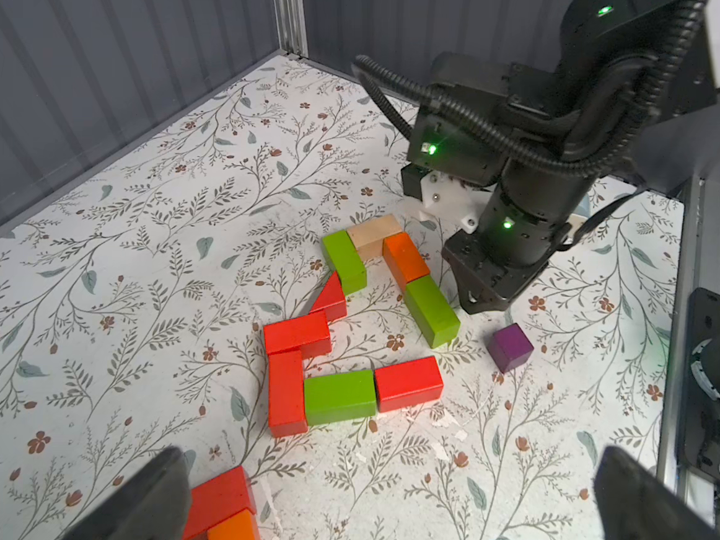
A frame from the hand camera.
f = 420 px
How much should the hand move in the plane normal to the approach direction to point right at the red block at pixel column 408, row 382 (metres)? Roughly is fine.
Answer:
0.02 metres right / 0.19 metres down
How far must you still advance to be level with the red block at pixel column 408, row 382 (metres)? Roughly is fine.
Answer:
0.21 metres
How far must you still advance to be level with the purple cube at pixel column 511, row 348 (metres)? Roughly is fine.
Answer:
0.24 metres
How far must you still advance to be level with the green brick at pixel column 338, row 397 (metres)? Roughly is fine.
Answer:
0.19 metres
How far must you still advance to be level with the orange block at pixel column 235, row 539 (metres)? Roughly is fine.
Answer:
0.10 metres
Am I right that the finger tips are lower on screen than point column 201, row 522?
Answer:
No
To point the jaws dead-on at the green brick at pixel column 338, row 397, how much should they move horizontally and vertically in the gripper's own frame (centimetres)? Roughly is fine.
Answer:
4 centimetres left / 19 centimetres down
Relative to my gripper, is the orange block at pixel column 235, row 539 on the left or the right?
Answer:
Left
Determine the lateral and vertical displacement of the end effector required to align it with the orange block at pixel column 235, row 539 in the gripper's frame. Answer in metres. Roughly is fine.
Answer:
0.11 metres left / 0.22 metres down
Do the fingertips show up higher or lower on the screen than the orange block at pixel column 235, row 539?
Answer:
Higher
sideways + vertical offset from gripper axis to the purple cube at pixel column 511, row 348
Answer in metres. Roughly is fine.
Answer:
0.11 metres right / 0.18 metres down
